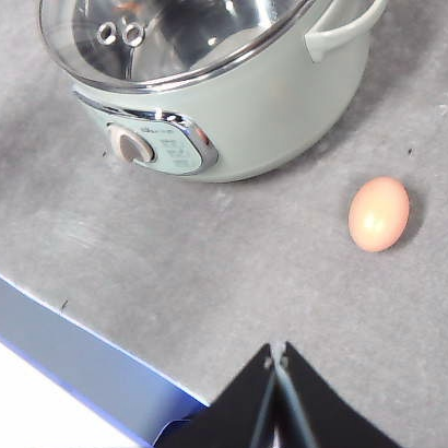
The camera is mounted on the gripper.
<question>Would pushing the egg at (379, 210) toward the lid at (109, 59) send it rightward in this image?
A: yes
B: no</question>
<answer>B</answer>
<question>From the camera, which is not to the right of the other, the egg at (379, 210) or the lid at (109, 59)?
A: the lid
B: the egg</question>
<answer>A</answer>
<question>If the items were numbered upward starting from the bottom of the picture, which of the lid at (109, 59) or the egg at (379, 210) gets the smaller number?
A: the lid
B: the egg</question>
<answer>B</answer>
